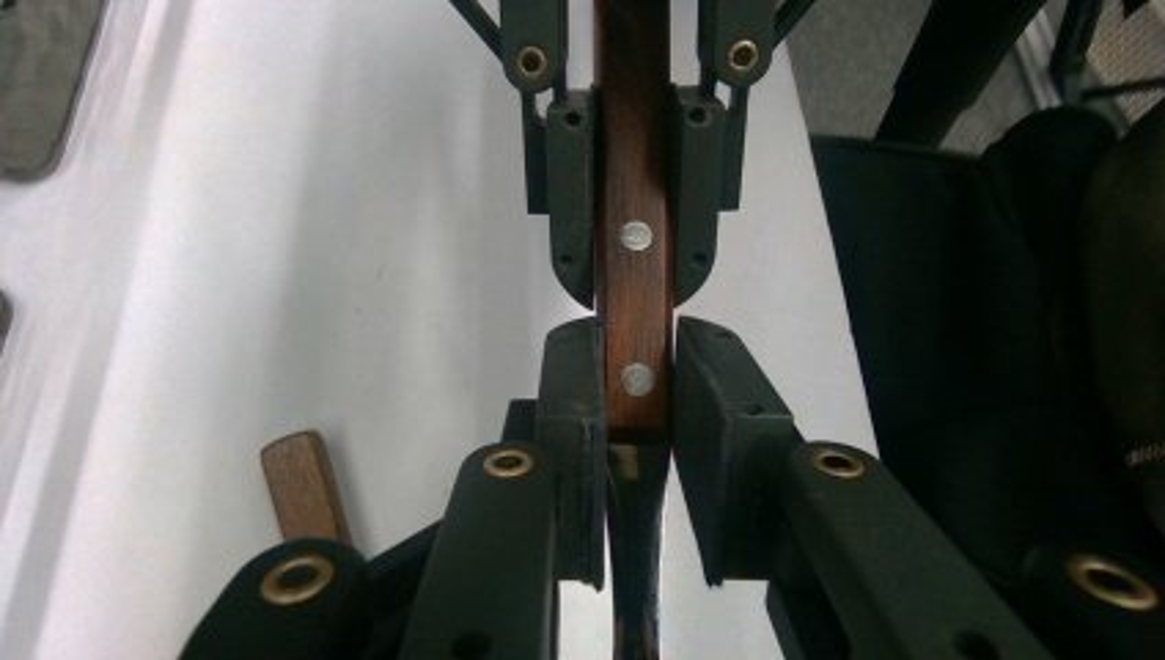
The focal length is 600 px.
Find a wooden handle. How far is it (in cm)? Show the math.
Position in the image: (298, 466)
Edges: (273, 502), (333, 485)
Size in the image = sqrt((333 - 273)**2 + (502 - 485)**2) = 62 px
Physical size ~ 1.6 cm
Depth = focal length * physical size / size in the image = 600 * 1.6 / 62 = 15.5 cm
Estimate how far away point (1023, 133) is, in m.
0.316
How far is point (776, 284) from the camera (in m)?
0.199
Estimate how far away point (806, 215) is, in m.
0.208
